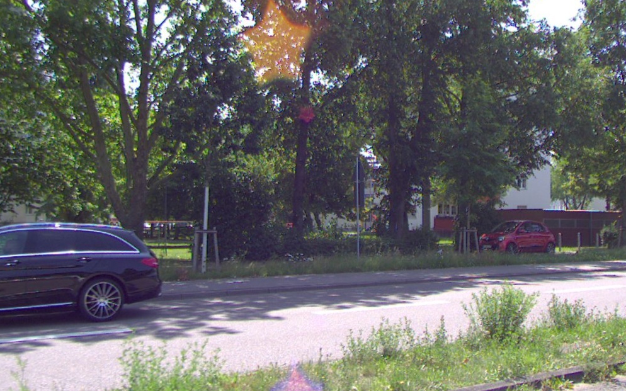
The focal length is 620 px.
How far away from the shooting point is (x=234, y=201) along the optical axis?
69.2ft

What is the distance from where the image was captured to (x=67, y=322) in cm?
878

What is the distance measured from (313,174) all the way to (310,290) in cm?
1109

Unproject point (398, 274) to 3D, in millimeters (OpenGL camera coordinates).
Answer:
(2175, -1931, -15812)

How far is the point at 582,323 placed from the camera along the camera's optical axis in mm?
7386

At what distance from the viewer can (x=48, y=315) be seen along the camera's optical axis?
9.67 m

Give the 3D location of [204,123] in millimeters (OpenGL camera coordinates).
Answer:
(-2889, 1843, -16516)

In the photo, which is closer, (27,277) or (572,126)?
(27,277)

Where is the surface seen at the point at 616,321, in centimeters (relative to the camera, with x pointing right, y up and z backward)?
(328, -131, -669)

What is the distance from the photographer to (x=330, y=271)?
53.0ft

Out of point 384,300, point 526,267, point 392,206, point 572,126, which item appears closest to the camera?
point 384,300

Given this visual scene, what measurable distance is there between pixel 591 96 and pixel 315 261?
20.5 m

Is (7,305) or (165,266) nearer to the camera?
(7,305)

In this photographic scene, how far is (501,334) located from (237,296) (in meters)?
6.31

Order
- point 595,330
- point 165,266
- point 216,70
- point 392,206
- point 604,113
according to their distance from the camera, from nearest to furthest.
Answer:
point 595,330 < point 165,266 < point 216,70 < point 392,206 < point 604,113

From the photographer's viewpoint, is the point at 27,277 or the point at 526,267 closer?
the point at 27,277

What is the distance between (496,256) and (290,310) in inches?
534

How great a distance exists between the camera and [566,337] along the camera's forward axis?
22.6 ft

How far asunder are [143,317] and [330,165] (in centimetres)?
1578

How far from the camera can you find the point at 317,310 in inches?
383

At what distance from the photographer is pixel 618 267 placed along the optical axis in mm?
18763

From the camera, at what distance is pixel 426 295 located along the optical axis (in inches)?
460

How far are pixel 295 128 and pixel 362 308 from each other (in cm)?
1394
